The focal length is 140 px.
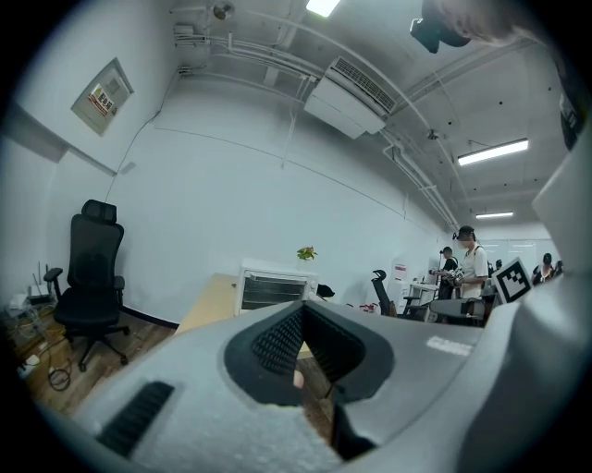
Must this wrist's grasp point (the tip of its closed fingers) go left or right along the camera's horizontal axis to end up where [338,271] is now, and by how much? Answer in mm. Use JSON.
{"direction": "right", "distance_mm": 505}

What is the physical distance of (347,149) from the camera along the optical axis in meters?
1.91

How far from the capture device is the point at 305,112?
5.411 feet

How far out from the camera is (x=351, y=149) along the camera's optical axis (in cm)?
194.8

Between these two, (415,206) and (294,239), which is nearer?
(294,239)

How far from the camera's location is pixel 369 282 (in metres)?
2.02

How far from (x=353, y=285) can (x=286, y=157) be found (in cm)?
196.2

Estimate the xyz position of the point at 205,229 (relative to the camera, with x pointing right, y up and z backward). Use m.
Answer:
(-0.916, 0.049, -1.218)

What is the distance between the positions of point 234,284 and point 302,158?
1589 mm

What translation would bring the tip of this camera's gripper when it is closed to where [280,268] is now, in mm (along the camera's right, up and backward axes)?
(-108, -129, -623)

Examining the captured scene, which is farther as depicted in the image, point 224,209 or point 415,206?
point 415,206

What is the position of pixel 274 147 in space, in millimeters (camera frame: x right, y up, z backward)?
(-300, 1044, -1495)

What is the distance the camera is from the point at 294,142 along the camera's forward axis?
5.225 ft

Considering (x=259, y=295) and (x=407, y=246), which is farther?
(x=407, y=246)

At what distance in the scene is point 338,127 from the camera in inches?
64.01

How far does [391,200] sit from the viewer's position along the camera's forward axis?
2300 mm

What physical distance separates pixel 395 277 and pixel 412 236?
114.5cm

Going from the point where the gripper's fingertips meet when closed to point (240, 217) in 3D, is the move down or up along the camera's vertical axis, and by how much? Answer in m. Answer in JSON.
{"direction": "up", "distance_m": 0.227}

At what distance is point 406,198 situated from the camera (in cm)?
253.4

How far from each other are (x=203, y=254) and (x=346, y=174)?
2067 millimetres

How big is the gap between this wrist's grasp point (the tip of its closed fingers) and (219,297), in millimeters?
886

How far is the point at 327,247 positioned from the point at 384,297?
1.00 metres

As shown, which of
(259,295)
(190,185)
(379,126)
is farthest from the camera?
(379,126)

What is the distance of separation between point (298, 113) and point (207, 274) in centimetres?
233.8

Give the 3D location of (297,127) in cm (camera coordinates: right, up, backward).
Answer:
(-2.8, 145.2, -160.8)

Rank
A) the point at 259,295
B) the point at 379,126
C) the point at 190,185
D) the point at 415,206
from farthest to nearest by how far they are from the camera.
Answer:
the point at 415,206 → the point at 379,126 → the point at 190,185 → the point at 259,295

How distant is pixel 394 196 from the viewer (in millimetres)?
2344
